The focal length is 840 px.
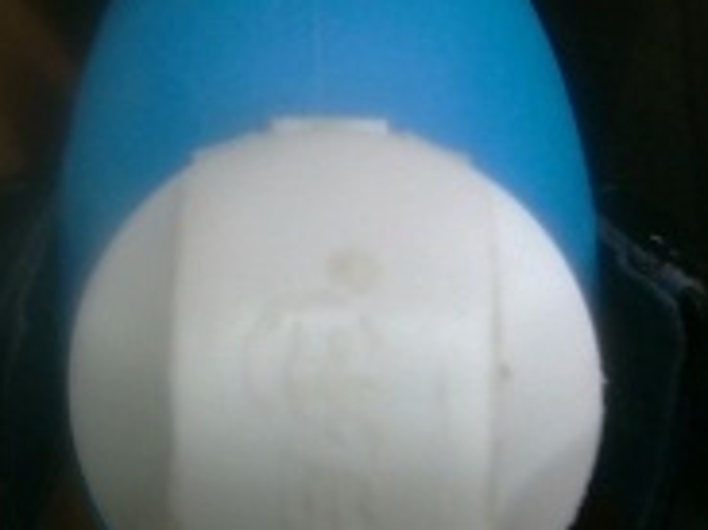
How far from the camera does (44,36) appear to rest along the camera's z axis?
0.400ft

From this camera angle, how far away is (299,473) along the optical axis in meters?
0.06

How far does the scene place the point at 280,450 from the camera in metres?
0.06

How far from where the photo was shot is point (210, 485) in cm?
5.8

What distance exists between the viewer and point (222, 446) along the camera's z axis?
58mm

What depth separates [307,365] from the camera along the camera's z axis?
0.06 metres

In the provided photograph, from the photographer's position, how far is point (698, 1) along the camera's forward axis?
0.11m

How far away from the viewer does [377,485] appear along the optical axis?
0.194ft

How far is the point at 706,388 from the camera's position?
0.08 metres
